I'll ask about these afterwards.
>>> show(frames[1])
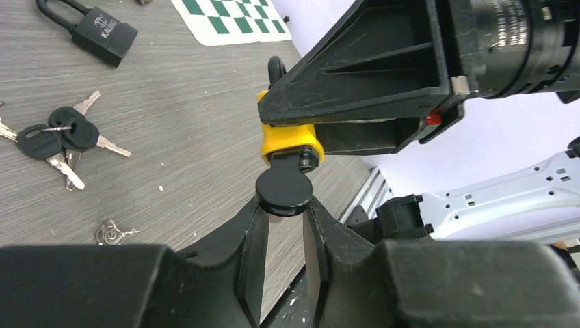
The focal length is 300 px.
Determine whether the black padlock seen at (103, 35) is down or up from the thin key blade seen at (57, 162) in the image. Up
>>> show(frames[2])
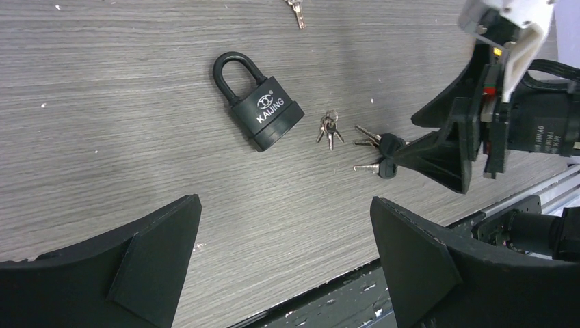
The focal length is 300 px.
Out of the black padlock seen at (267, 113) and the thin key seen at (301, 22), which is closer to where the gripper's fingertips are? The black padlock
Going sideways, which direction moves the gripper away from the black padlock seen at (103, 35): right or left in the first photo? Right
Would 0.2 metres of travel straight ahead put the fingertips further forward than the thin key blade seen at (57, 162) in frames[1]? Yes
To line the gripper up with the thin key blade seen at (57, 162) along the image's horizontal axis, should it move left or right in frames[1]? Left
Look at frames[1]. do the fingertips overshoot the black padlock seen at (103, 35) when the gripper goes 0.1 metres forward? No
